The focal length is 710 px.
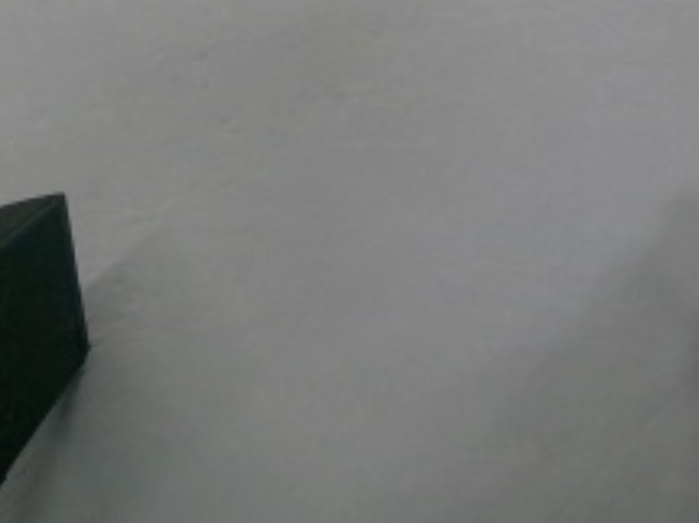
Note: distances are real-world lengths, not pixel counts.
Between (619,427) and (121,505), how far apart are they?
67 millimetres

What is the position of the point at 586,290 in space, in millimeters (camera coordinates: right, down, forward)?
(35, 4, 104)

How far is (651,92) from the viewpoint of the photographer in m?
0.118

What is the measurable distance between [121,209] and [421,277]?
47 millimetres

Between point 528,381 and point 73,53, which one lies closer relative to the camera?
point 528,381

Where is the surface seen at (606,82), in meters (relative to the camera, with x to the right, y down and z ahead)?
(0.044, -0.031, 0.119)

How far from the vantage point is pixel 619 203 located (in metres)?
0.110

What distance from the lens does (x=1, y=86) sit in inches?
4.66

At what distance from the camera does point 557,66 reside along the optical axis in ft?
0.393

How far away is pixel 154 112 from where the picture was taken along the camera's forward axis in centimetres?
11.6

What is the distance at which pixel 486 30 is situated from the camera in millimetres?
123

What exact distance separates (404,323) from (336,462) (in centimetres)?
2.2

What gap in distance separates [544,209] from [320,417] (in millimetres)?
47

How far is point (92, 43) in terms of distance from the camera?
0.122 m

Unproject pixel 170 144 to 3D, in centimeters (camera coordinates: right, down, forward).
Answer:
(-2.9, -1.9, 11.4)

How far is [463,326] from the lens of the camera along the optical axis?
0.102m

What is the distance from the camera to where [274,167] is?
0.368 feet

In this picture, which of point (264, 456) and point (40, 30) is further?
point (40, 30)

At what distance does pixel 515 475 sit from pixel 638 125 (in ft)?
0.201

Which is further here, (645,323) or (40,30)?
(40,30)

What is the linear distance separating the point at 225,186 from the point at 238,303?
20 mm
